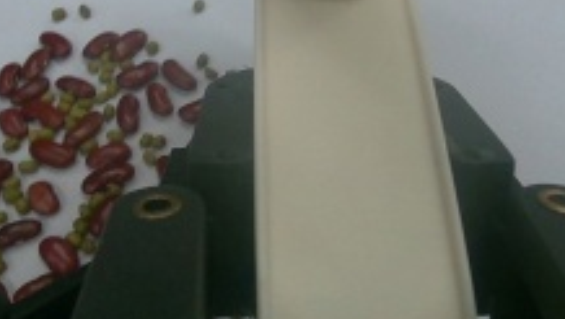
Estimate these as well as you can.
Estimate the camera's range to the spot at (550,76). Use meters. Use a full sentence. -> Looking through the camera, the spot at (550,76) is about 0.217 m away.
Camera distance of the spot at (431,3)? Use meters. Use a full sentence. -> The spot at (431,3) sits 0.235 m from the camera.
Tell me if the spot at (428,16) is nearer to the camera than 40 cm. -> yes
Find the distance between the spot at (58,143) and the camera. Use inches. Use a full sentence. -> In this image, the depth of the spot at (58,143) is roughly 7.3 in.
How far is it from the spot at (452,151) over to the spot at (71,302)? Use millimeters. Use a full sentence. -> In the real scene, the spot at (452,151) and the spot at (71,302) are separated by 55 mm, point to point.
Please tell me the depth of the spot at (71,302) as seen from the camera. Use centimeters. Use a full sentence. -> The spot at (71,302) has a depth from the camera of 7.1 cm.
